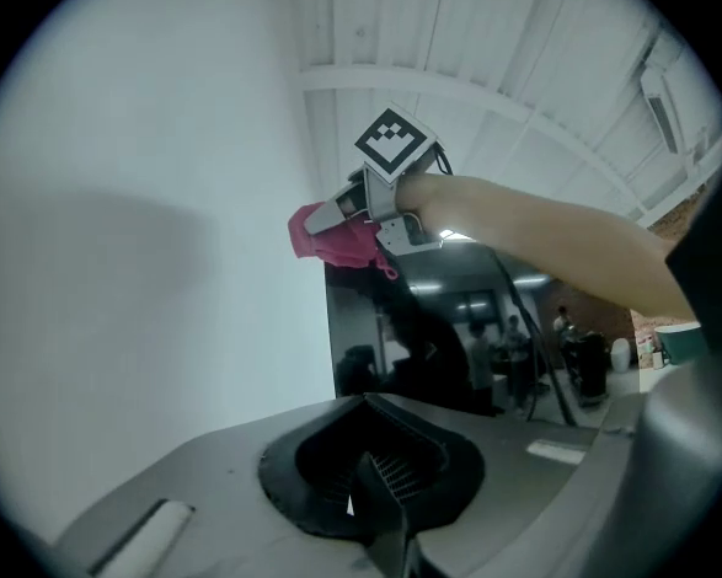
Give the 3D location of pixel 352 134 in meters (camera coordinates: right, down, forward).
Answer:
(-0.053, -1.091, 1.106)

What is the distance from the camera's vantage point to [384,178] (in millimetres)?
161

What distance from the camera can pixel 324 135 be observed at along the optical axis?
108.8 cm

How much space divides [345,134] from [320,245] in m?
1.337

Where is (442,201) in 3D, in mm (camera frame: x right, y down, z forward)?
(80, -87, 168)

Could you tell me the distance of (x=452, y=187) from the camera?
16.0cm

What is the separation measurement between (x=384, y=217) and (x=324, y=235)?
0.310 ft

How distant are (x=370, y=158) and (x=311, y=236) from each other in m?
0.128

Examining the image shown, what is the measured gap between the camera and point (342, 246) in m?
0.248

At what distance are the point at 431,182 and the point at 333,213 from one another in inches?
4.44

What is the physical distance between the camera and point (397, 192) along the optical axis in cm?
17.7

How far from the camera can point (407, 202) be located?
7.12 inches

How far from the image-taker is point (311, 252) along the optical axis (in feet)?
0.846

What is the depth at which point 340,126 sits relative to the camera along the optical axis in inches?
40.79

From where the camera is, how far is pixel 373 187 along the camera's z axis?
17.3 centimetres

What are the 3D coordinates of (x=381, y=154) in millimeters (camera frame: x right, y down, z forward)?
(20, -126, 154)

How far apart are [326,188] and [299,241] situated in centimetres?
155.0
